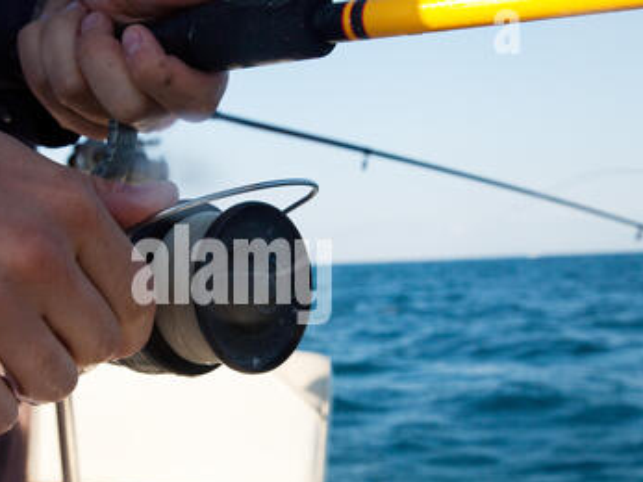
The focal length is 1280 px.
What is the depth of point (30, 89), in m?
0.661
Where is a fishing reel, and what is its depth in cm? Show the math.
Pixel: (215, 273)
Opposite edges: (115, 125), (277, 366)
Size in pixels = √((277 - 115)² + (366 - 125)²) = 290 px
Physical size ≈ 11.0 cm
Distance = focal length · physical size / size in pixels = 1280 · 11.0 / 290 = 48.6 cm
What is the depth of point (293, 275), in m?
0.490
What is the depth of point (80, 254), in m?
0.437
